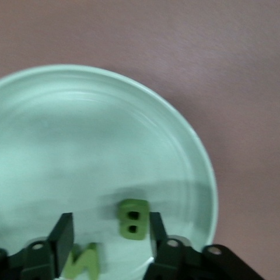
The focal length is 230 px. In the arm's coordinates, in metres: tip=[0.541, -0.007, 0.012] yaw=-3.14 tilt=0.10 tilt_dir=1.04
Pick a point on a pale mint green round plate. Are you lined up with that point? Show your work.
Pale mint green round plate: pixel (7, 141)
Where the gripper would land: (112, 212)
Offset right in the image ≈ -0.078 m
Offset up in the image ≈ 0.058 m
Image right, in the arm's axes = (cos(yaw), sin(yaw)) = (cos(-3.14), sin(-3.14)) = (-1.000, -0.002)
Image up, in the arm's axes = (-sin(yaw), cos(yaw)) = (0.002, -1.000)
Move = offset right × image right + offset up × image up = -0.078 × (-1.000, -0.002) + 0.058 × (0.002, -1.000) = (0.078, -0.058) m
New position = tip + move = (0.541, -0.007) + (0.078, -0.058) = (0.619, -0.065) m
Distance to move = √(0.078² + (-0.058)²) = 0.097 m
Lined up (within 0.02 m)? 0.097 ≥ 0.02, so no
